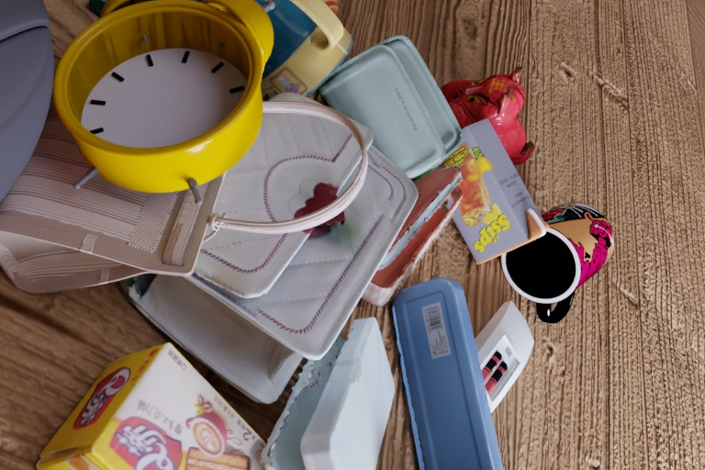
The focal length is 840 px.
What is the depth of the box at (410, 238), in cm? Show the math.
Edges: (448, 167), (383, 305)
Real size ≈ 13.4 cm
Apparent size = sqrt((448 - 383)^2 + (305 - 167)^2) = 153 px
Depth = focal length * real size / apparent size = 840 * 13.4 / 153 = 73.6 cm
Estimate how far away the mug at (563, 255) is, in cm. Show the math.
Edges: (602, 214), (521, 296)
Real size ≈ 12.0 cm
Apparent size = sqrt((602 - 521)^2 + (296 - 214)^2) = 115 px
Depth = focal length * real size / apparent size = 840 * 12.0 / 115 = 87.7 cm
